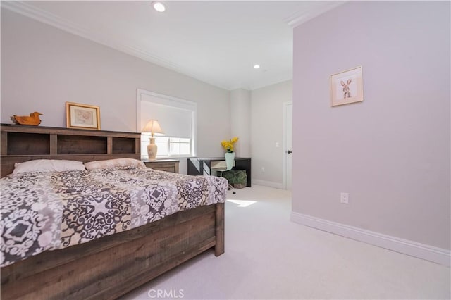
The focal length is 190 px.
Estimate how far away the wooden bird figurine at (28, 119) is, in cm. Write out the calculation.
Edges: (10, 117), (41, 119)
Actual size: about 34.9 cm
Size in the image = sqrt((41 - 10)^2 + (119 - 117)^2) = 31 px
Distance = focal length * actual size / size in the image = 190 * 34.9 / 31 = 213.9 cm
